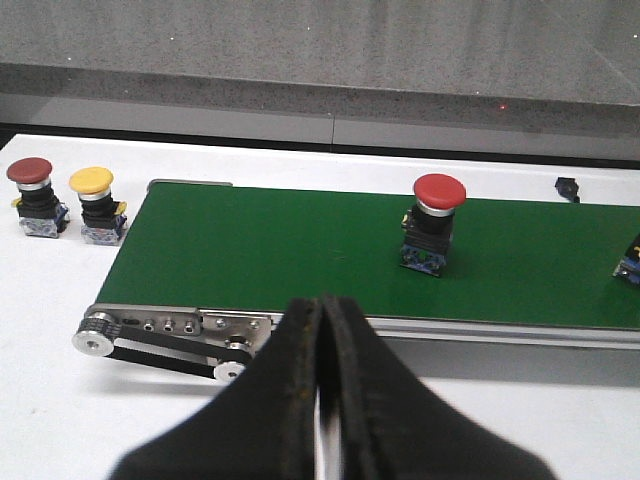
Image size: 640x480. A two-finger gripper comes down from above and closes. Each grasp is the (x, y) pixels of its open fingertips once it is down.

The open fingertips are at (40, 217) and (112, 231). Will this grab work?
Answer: No

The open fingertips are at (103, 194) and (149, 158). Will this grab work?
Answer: No

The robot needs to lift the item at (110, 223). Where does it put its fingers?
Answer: [[64, 210], [130, 195]]

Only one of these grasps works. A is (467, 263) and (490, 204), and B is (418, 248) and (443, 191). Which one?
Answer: B

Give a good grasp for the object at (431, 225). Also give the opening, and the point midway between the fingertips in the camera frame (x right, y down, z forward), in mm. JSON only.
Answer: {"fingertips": [[393, 210], [472, 228]], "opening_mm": 61, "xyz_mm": [87, 1, 383]}

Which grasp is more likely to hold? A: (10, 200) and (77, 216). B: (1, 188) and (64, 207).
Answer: B

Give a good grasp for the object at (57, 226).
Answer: [[7, 185], [67, 204]]

